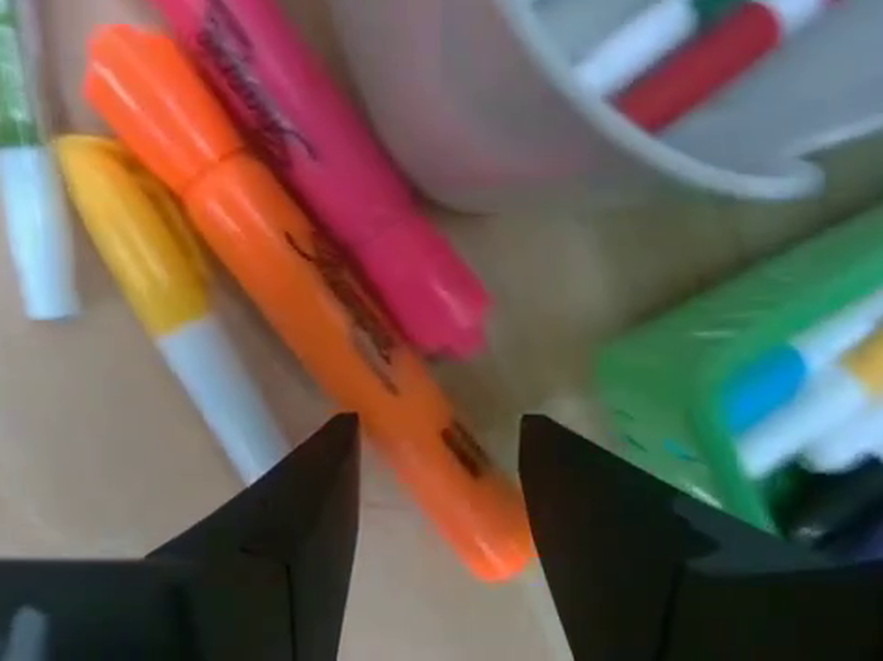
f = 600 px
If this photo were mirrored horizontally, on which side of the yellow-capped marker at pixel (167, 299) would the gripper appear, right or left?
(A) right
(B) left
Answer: (B)
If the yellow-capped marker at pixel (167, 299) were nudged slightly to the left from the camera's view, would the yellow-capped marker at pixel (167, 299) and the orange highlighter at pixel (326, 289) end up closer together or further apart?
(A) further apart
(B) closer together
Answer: (A)
